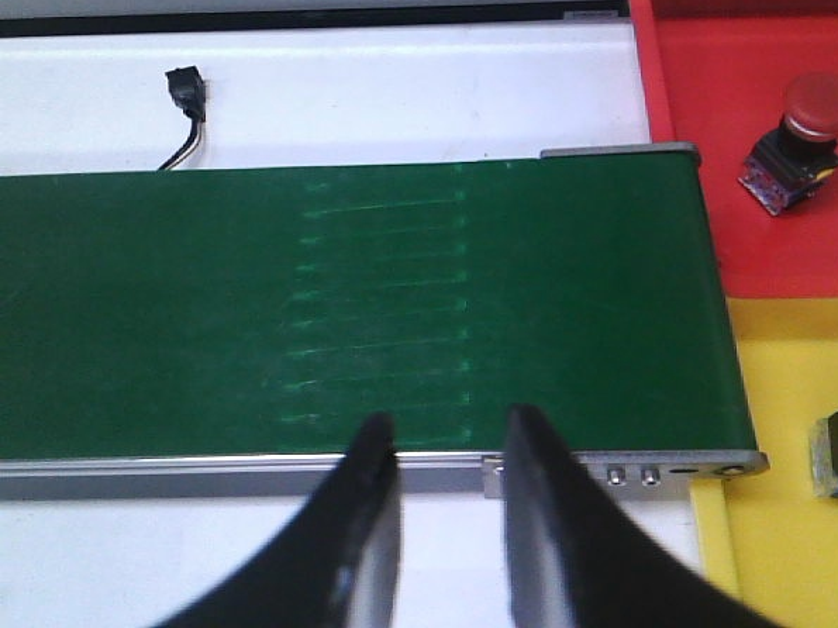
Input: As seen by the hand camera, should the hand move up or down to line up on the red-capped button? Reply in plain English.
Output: In the wrist camera frame, the gripper points at the red-capped button by going up.
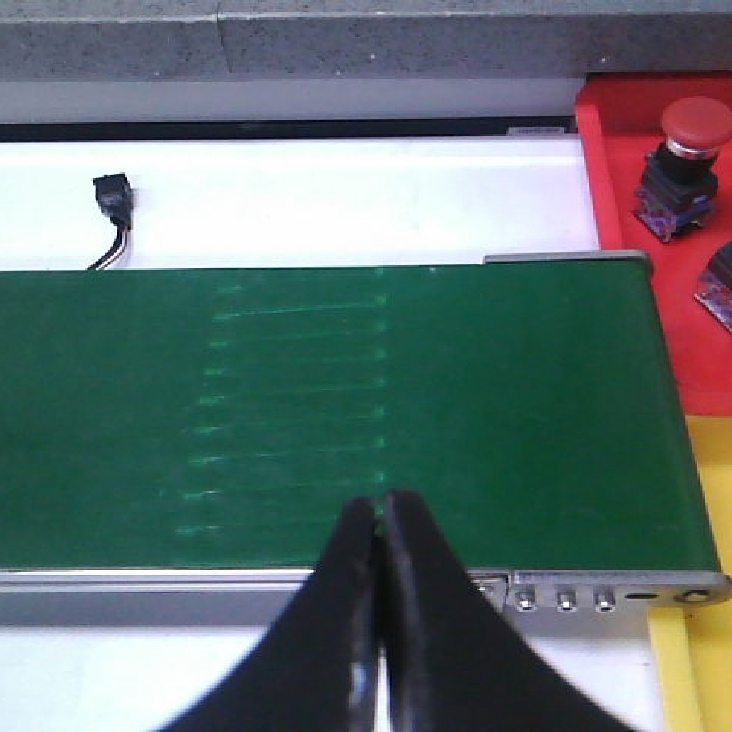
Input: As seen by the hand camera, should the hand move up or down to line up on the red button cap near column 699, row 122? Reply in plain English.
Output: In the wrist camera frame, the gripper points at the red button cap near column 699, row 122 by going up.
